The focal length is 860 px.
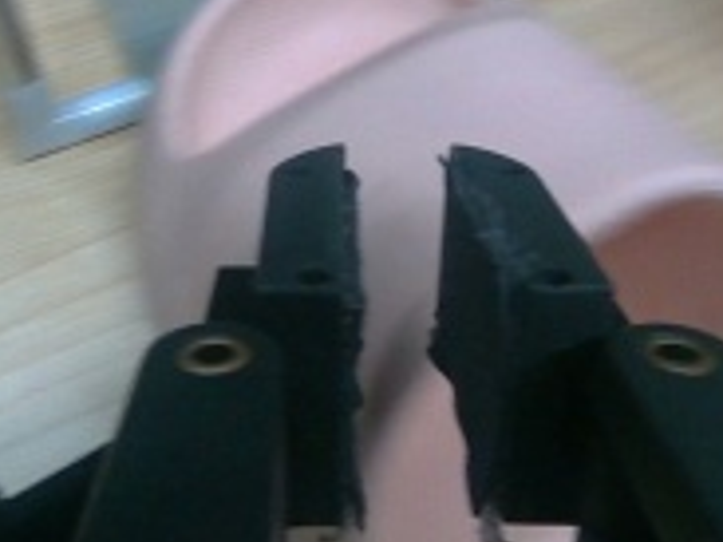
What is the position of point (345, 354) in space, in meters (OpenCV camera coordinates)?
(-0.002, 0.007, 0.080)

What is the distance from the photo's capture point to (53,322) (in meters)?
0.20

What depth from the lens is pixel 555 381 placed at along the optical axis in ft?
0.26

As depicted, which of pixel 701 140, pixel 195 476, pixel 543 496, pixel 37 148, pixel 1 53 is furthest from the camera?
pixel 701 140

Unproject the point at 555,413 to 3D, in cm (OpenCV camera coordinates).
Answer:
(1.8, 1.3, 8.2)

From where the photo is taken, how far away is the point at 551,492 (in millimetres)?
84

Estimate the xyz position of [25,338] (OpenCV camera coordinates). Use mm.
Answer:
(-78, 15, 197)

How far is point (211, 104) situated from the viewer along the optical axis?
0.20m

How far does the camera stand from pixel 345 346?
8.0 centimetres

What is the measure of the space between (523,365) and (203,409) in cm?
3.0

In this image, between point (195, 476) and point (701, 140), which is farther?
point (701, 140)

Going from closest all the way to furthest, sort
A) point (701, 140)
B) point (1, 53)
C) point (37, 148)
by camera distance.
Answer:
point (1, 53), point (37, 148), point (701, 140)

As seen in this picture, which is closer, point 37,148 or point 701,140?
point 37,148

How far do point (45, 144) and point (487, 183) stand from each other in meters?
0.15

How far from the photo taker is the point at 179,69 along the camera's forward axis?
191 mm

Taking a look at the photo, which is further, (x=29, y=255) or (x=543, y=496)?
(x=29, y=255)

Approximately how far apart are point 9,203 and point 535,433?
17.1 cm

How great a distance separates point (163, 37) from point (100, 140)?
0.126ft

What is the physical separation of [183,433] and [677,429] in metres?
0.04

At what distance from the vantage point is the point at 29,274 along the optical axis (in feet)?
0.67

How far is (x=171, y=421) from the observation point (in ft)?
0.21

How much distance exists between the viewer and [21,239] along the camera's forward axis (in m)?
0.21

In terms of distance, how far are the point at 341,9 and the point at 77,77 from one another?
7.8 centimetres
